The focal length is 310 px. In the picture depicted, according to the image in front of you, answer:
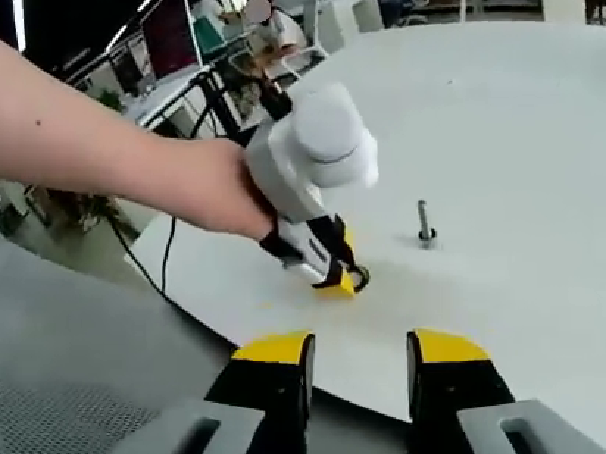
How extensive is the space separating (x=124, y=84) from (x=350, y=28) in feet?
12.324

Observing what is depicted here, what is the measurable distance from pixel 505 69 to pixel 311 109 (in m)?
0.610

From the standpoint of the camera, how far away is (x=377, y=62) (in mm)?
768

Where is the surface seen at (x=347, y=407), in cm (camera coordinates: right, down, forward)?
(3.3, 15.7, 23.4)

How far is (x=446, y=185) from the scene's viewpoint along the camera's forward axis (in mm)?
356

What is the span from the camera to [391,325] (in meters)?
0.269

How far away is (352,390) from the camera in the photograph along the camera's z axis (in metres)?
0.242

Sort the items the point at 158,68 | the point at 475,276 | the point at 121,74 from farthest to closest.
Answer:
the point at 121,74 > the point at 158,68 > the point at 475,276

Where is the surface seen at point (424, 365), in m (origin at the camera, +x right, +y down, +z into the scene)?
(0.035, 0.043, 0.083)

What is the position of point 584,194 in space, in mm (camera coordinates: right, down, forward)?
(321, -29, 248)

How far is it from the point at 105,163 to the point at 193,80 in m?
0.624

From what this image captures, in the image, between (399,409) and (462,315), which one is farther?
(462,315)

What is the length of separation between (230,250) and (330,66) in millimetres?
721

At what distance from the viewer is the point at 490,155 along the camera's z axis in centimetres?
35.9

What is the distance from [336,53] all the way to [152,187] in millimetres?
1031

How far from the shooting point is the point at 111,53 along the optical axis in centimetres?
398.3

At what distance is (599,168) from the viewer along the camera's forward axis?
0.256m

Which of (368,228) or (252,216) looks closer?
(252,216)

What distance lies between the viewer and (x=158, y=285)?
17.96 inches

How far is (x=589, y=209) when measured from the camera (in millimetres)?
235

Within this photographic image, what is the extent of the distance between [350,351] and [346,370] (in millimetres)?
19

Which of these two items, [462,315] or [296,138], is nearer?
[296,138]

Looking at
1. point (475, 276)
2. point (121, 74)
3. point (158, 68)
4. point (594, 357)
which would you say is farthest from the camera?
point (121, 74)
